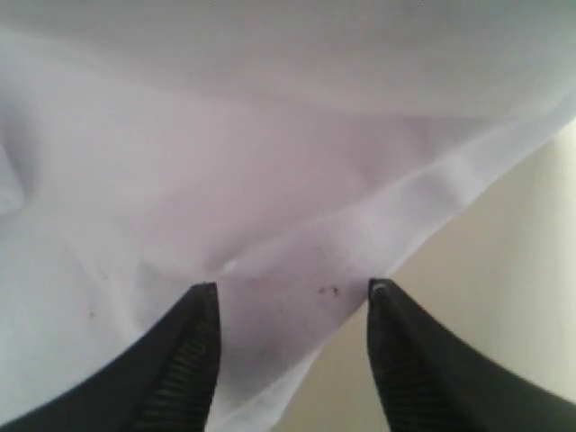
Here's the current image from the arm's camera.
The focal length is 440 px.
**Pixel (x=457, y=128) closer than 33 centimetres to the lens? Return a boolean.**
true

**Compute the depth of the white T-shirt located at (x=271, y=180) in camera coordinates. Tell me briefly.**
It's 15.4 centimetres away.

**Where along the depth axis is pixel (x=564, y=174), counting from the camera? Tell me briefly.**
15.0 centimetres, roughly.

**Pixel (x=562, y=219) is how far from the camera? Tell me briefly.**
Somewhere near 14.7 centimetres.

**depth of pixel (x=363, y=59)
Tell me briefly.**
Its depth is about 16.4 centimetres.

